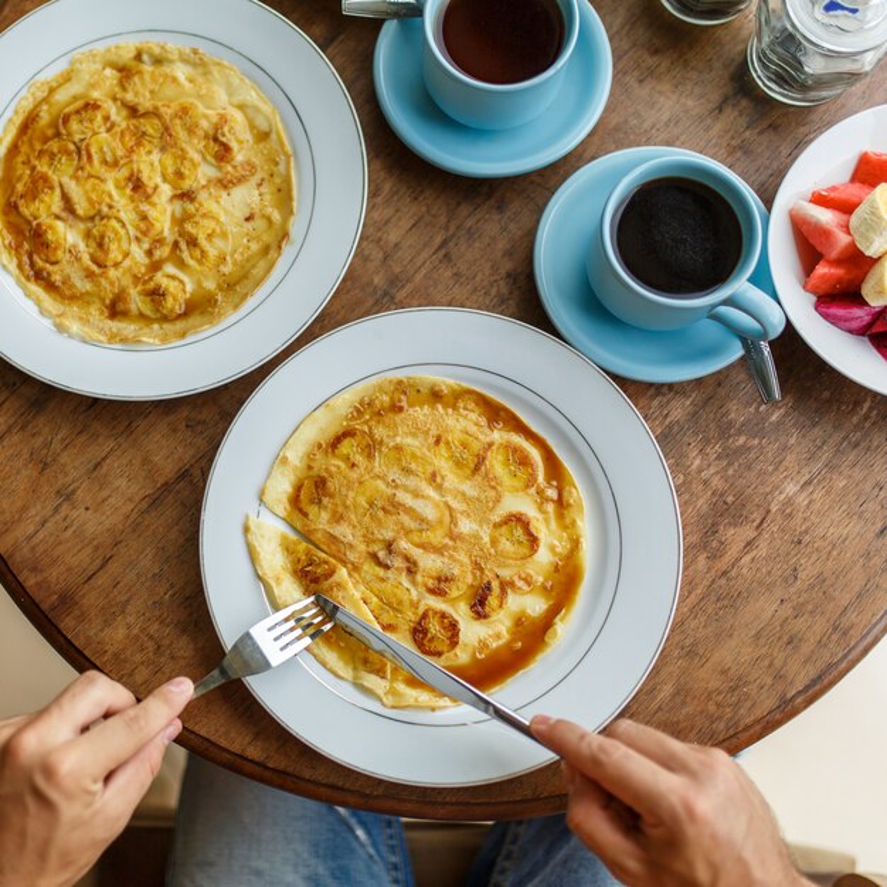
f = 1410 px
how wide would u say the blue saucer at (584, 303) is
Use cm. Round it.
Answer:
14 centimeters.
how wide would u say the cut pancake slice at (332, 581) is
Use cm. Round it.
Answer:
4 centimeters.
how wide would u say the blue teacup at (682, 306) is
Use cm. Round it.
Answer:
10 centimeters.
how wide would u say the white ceramic plate at (612, 534) is
Use cm. Round it.
Answer:
26 centimeters.
how wide would u say the banana pancake at (435, 524) is
Use cm. Round it.
Answer:
19 centimeters.
Figure out the length of the cut pancake slice at (332, 581). Use cm. Round it.
Answer:
15 centimeters.
How far from the cut pancake slice at (332, 581) is the white ceramic plate at (612, 534)? Use cm. Round it.
Answer:
16 centimeters.
